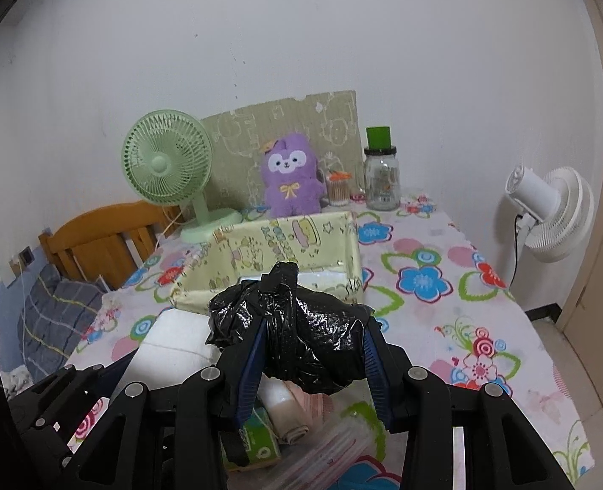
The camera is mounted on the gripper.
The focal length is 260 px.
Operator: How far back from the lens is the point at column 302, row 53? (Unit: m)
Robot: Estimated at 0.53m.
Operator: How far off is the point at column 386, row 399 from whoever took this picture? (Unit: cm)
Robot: Roughly 7cm.
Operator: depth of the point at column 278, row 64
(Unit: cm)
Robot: I'd say 55cm.
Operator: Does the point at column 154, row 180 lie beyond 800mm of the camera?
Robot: No
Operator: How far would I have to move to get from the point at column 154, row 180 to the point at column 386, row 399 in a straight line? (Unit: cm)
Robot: I'd say 56cm.
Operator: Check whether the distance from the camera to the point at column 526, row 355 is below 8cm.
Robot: No
